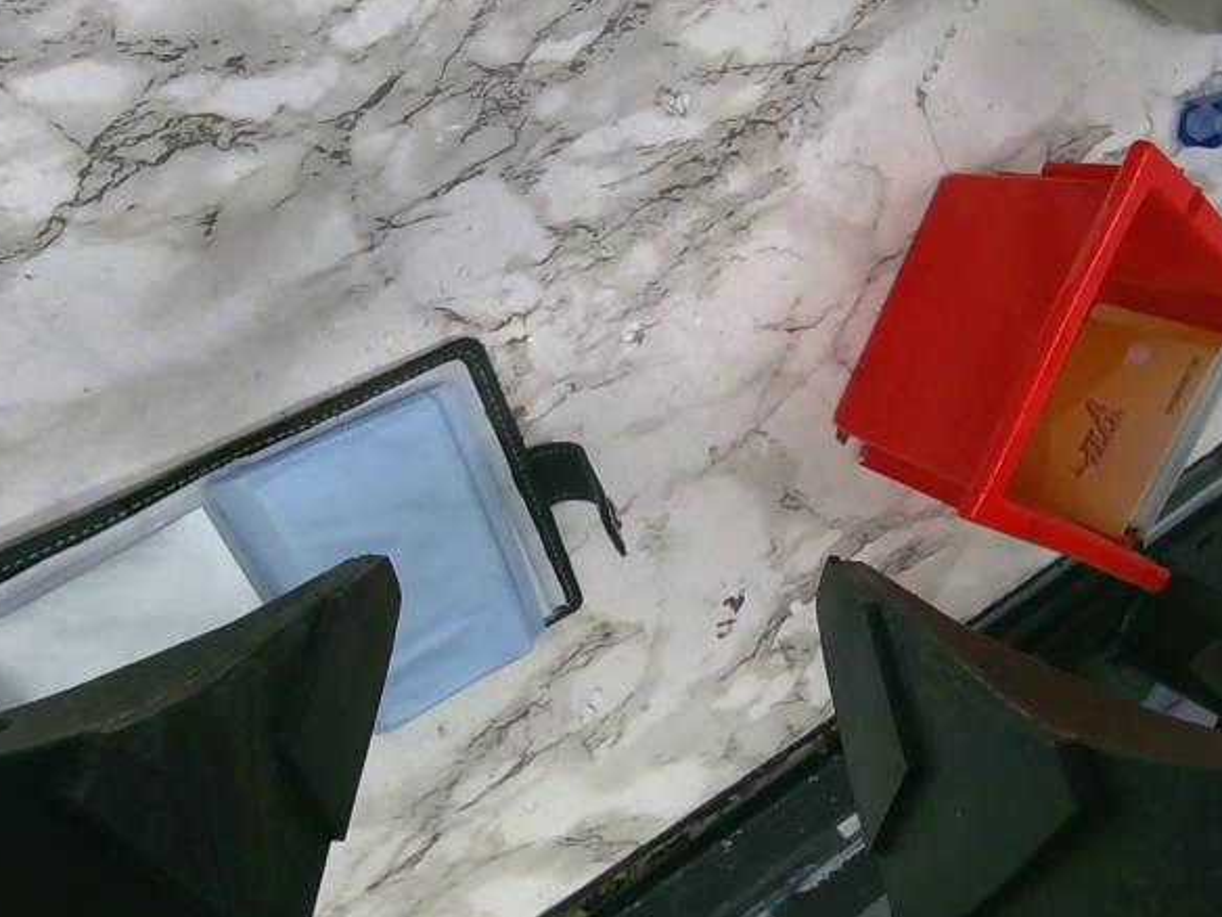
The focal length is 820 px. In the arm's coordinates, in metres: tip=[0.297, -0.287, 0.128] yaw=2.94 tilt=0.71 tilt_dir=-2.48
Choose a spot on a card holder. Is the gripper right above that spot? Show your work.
Card holder: pixel (411, 465)
Going straight down, the gripper lands at: (442, 432)
Error right in the picture ≈ -0.010 m
Error up in the picture ≈ -0.008 m
Picture right, in the arm's axes = (cos(yaw), sin(yaw)) = (cos(2.94), sin(2.94)) = (-0.980, 0.200)
Picture up, in the arm's axes = (-sin(yaw), cos(yaw)) = (-0.200, -0.980)
Move = error right * picture right + error up * picture up = -0.010 * (-0.980, 0.200) + (-0.008) * (-0.200, -0.980) = (0.011, 0.006) m
New position = tip + move = (0.297, -0.287) + (0.011, 0.006) = (0.308, -0.281) m
Length of the move = sqrt(0.011^2 + 0.006^2) = 0.013 m
Lined up (within 0.02 m)? 0.013 < 0.02, so yes
